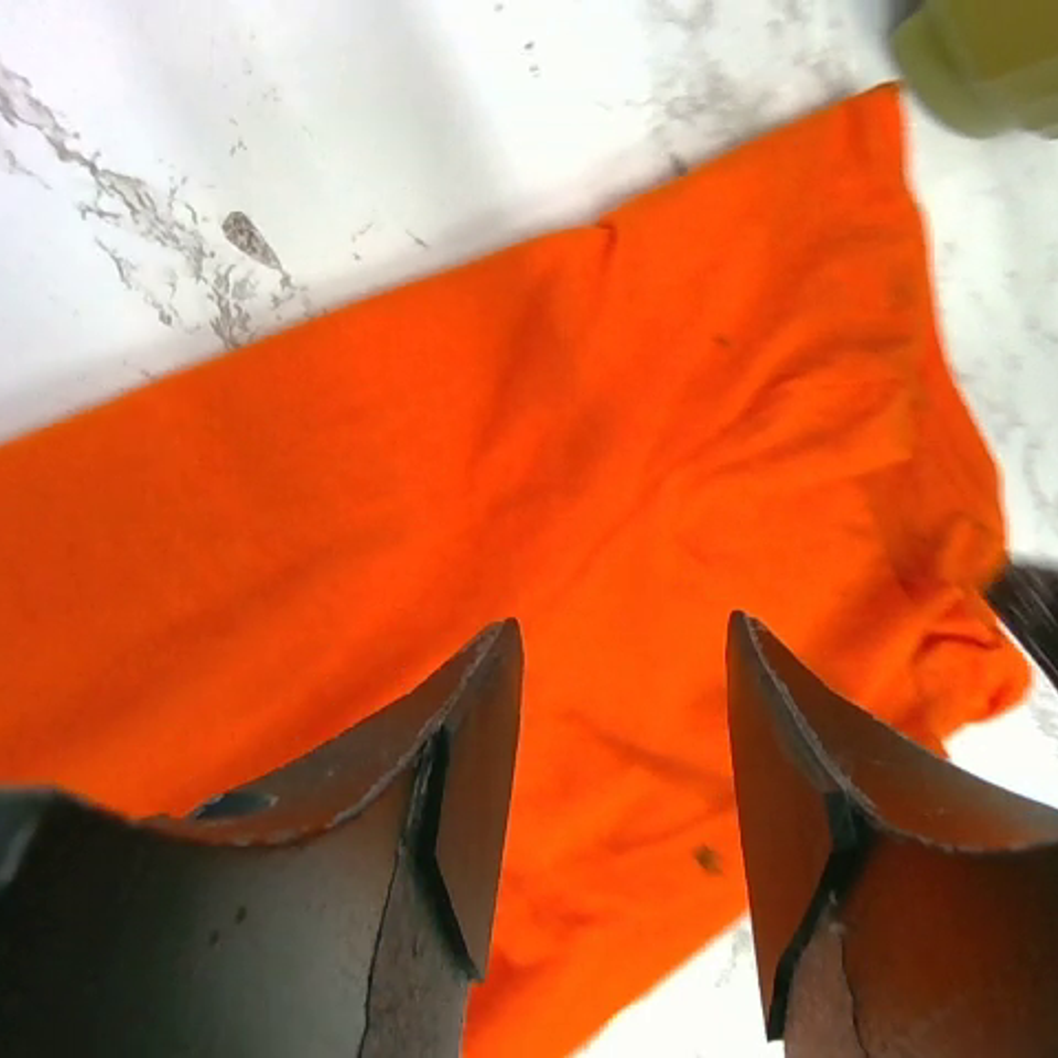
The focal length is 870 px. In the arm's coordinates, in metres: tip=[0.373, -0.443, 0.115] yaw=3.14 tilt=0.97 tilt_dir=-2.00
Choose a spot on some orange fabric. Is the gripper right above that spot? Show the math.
Orange fabric: pixel (673, 413)
Spot straight below the gripper: (447, 595)
Gap right in the image ≈ 0.064 m
Gap up in the image ≈ 0.050 m
Image right, in the arm's axes = (cos(yaw), sin(yaw)) = (cos(3.14), sin(3.14)) = (-1.000, 0.002)
Image up, in the arm's axes = (-sin(yaw), cos(yaw)) = (-0.002, -1.000)
Move = gap right * image right + gap up * image up = 0.064 * (-1.000, 0.002) + 0.050 * (-0.002, -1.000) = (-0.064, -0.050) m
Target = tip + move = (0.373, -0.443) + (-0.064, -0.050) = (0.309, -0.493) m
Length of the move = sqrt((-0.064)^2 + (-0.050)^2) = 0.081 m
Lined up (within 0.02 m)? 0.081 >= 0.02, so no
